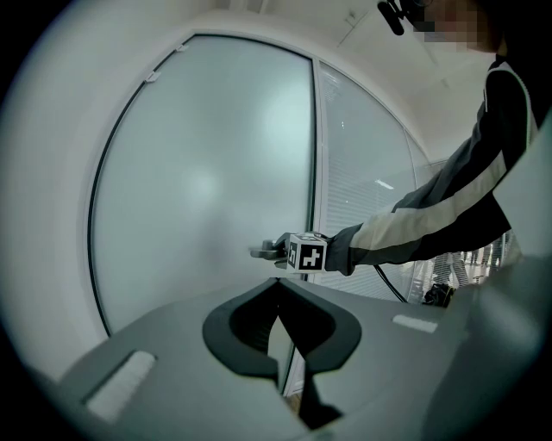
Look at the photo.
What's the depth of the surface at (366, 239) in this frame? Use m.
0.227 m
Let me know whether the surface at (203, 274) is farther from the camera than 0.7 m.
no
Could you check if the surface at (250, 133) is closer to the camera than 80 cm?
yes
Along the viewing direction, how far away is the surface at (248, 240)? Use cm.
43.0 cm
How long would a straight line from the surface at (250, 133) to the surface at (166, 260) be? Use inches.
21.1 in
